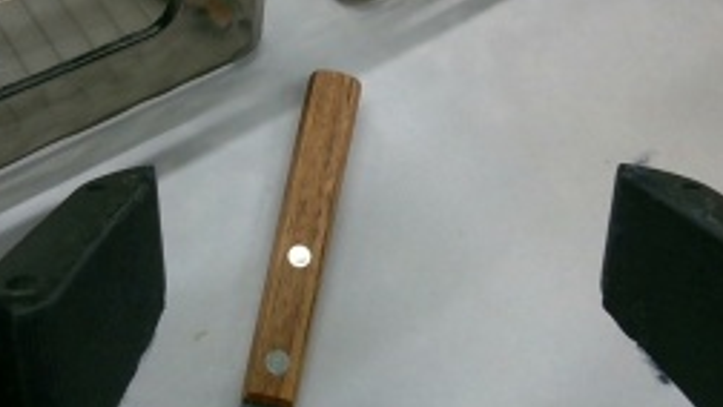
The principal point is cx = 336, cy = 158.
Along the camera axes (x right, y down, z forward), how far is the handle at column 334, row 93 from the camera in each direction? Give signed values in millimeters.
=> 0, -20, 189
